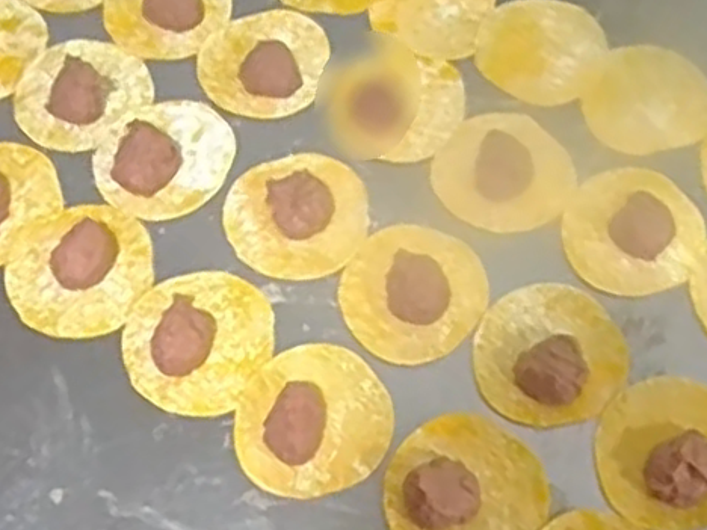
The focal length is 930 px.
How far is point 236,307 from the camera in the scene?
529 mm

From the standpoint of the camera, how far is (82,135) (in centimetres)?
59.1

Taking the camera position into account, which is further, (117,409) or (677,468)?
(117,409)

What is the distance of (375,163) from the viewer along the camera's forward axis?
22.15 inches

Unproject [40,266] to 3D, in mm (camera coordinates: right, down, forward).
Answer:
(-179, 1, 548)

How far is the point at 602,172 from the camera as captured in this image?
0.541 m

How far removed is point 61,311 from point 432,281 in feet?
0.685

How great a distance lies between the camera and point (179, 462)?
1.602ft

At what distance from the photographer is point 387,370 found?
0.506m

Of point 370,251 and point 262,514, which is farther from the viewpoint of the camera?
point 370,251

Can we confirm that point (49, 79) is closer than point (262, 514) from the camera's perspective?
No

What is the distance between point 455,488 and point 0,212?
311 millimetres

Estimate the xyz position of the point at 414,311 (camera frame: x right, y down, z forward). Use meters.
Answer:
(0.034, 0.026, 0.512)

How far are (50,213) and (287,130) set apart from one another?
0.486 feet

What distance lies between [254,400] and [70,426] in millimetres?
97

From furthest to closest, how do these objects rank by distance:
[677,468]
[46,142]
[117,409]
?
[46,142], [117,409], [677,468]

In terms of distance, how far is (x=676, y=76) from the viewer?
0.571 meters

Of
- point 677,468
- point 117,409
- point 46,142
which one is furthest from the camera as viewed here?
point 46,142

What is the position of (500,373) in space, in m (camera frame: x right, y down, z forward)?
(0.080, 0.059, 0.501)

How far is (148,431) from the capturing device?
0.499 m

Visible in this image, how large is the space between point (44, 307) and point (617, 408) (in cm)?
32.1

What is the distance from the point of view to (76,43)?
0.612m

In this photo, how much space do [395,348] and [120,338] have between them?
151 millimetres
